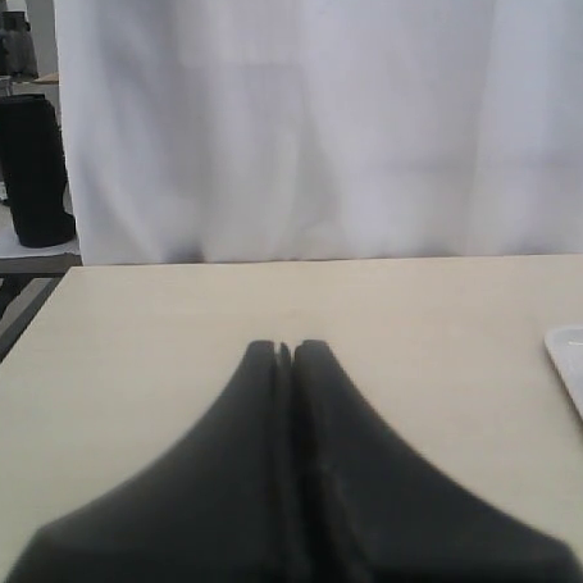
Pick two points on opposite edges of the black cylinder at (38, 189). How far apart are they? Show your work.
Real span ≈ 17.8 cm
Opposite edges: (18, 95), (51, 245)
Apparent span = √((51 − 18)² + (245 − 95)²) = 154 px
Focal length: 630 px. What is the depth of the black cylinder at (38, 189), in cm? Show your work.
Distance from the camera = focal length × real span ÷ apparent span = 630 × 17.8 ÷ 154 = 72.8 cm
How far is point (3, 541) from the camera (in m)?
0.361
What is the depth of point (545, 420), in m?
0.440
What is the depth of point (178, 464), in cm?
7.2
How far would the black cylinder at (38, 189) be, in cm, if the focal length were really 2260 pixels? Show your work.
Distance from the camera = focal length × real span ÷ apparent span = 2260 × 17.8 ÷ 154 = 261.2 cm
